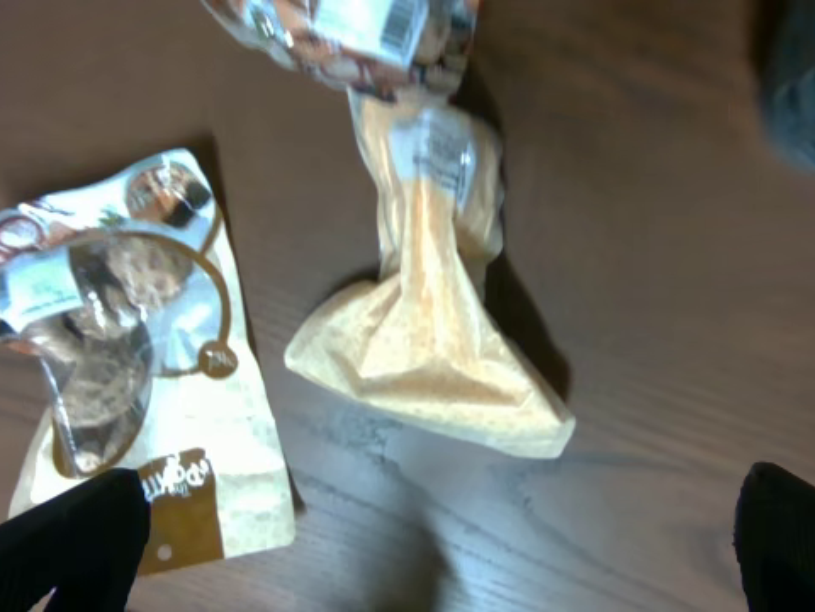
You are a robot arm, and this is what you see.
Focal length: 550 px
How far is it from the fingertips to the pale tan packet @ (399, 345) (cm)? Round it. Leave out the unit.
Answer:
18
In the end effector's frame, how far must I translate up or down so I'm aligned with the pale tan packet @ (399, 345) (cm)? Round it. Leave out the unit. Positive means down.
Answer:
6
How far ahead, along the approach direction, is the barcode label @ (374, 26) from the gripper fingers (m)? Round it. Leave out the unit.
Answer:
0.22
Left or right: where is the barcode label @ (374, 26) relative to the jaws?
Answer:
left
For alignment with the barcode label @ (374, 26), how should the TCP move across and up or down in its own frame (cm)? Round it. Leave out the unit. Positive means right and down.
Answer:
[-1, -8]
